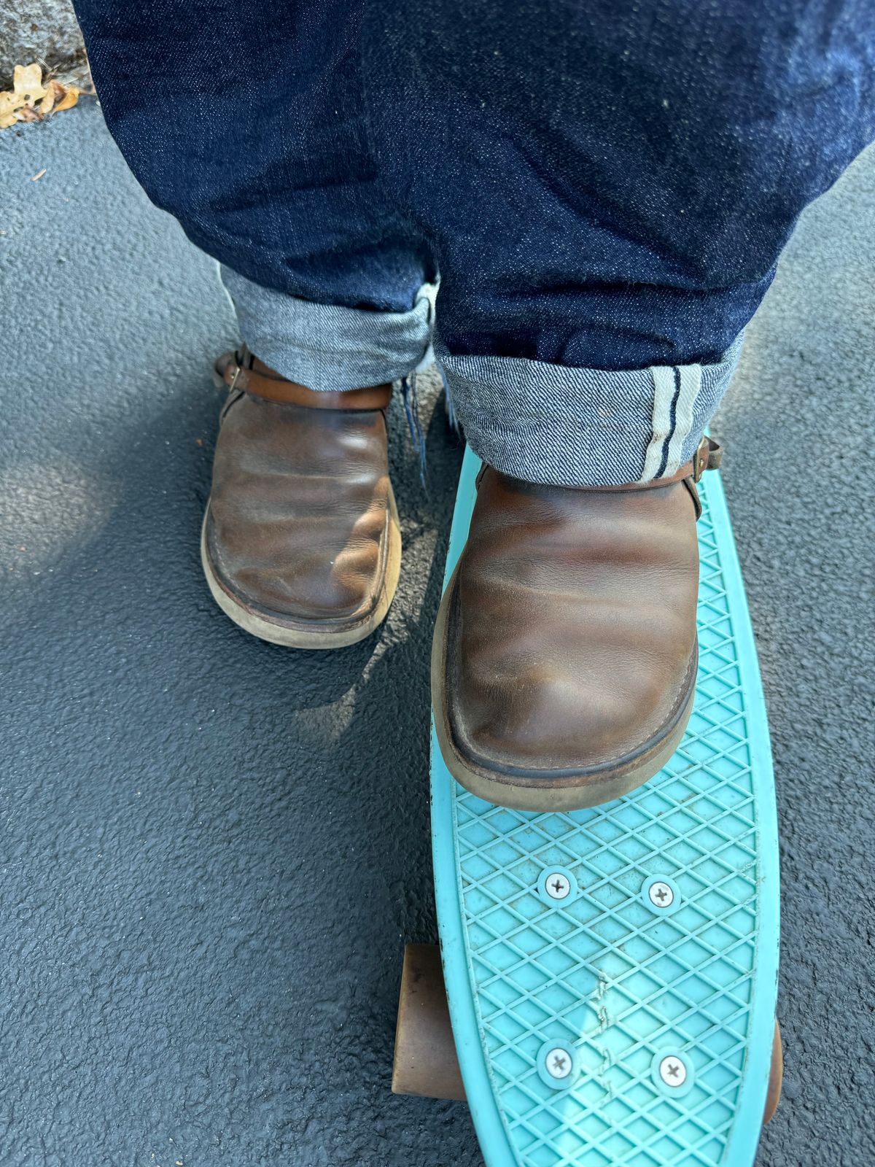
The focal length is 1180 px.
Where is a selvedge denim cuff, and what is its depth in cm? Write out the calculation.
Position in the image: (583, 416)
Endpoints: (455, 411), (709, 418)
Apparent size = √((709 − 455)² + (418 − 411)²) = 254 px
Real size ≈ 10.3 cm
Depth = focal length × real size / apparent size = 1180 × 10.3 / 254 = 47.9 cm
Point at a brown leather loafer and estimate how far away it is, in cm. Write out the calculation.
Position in the image: (569, 639)
Endpoints: (512, 807), (705, 443)
Apparent size = √((705 − 512)² + (807 − 443)²) = 412 px
Real size ≈ 17.7 cm
Depth = focal length × real size / apparent size = 1180 × 17.7 / 412 = 50.7 cm
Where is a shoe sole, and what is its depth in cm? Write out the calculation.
Position in the image: (544, 788)
Endpoints: (434, 711), (635, 788)
Apparent size = √((635 − 434)² + (788 − 711)²) = 215 px
Real size ≈ 9.0 cm
Depth = focal length × real size / apparent size = 1180 × 9.0 / 215 = 49.4 cm
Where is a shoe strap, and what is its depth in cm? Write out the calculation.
Position in the image: (293, 391)
Endpoints: (216, 370), (386, 405)
Apparent size = √((386 − 216)² + (405 − 370)²) = 174 px
Real size ≈ 9.1 cm
Depth = focal length × real size / apparent size = 1180 × 9.1 / 174 = 61.7 cm
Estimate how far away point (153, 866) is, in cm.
56.7
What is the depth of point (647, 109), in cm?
37.9
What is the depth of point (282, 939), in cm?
55.0
